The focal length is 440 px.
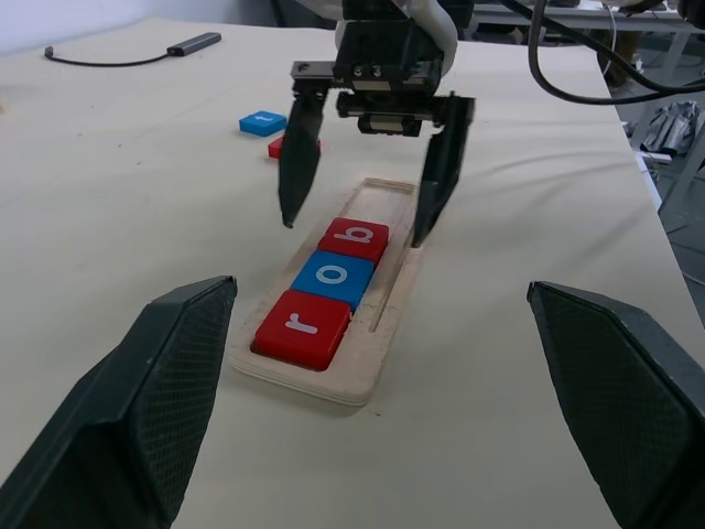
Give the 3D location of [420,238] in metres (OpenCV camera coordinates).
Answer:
(0.035, -0.015, 0.222)

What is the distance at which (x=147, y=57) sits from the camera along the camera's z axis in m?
0.624

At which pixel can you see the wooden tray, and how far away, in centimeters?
(331, 387), 17.4 centimeters

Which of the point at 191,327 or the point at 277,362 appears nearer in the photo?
the point at 191,327

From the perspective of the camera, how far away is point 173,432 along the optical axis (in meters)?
0.069

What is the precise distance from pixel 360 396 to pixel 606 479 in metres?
0.108

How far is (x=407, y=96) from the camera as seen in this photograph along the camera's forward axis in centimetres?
20.8

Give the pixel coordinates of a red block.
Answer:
(274,148)

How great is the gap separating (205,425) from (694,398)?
8.1 cm

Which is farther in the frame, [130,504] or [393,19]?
[393,19]

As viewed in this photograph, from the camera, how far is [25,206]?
0.298 m

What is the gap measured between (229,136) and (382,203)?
18.4 cm

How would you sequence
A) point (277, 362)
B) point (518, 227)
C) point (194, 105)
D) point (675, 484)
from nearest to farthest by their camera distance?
point (675, 484)
point (277, 362)
point (518, 227)
point (194, 105)

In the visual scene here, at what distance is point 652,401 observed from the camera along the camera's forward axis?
6.3 centimetres

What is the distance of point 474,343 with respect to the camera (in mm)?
199

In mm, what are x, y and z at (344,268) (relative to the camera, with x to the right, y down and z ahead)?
(-4, 1, 222)

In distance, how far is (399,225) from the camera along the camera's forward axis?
0.269 metres

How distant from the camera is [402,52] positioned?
18.5 cm

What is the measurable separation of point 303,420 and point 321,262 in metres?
0.083
